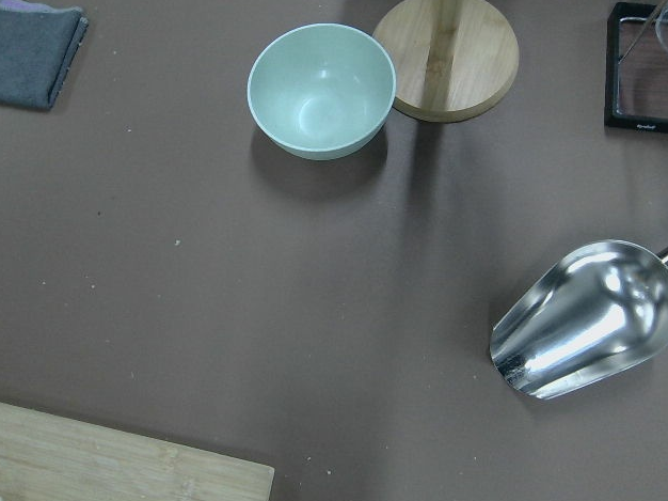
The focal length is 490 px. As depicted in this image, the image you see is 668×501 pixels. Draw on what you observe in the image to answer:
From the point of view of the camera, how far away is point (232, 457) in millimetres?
408

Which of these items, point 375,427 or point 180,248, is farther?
point 180,248

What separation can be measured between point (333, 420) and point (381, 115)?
0.270 metres

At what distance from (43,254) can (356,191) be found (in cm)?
31.0

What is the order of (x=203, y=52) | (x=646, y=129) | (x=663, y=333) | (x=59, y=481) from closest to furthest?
(x=663, y=333), (x=59, y=481), (x=646, y=129), (x=203, y=52)

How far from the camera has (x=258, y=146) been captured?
492 millimetres

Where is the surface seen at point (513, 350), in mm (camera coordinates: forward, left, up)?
(399, -146, -81)

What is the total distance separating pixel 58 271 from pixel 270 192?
0.710 feet

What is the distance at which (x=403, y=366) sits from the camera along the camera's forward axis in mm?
418

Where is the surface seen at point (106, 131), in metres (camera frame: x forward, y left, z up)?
(0.514, 0.236, 0.123)

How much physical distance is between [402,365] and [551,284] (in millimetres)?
138

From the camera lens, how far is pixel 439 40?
461 millimetres

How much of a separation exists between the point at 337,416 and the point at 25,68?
1.608 ft

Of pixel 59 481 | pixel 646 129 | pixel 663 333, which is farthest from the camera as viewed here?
pixel 646 129

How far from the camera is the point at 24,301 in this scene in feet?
1.535

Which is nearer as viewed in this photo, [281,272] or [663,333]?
[663,333]

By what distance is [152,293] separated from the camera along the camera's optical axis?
45.8 centimetres

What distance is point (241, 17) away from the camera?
0.541m

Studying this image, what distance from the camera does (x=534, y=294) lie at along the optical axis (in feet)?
1.307

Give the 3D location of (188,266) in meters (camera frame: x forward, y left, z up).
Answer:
(0.462, 0.136, -0.015)

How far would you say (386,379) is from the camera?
1.365 ft

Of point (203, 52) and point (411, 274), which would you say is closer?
point (411, 274)

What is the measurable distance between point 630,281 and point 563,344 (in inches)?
2.85
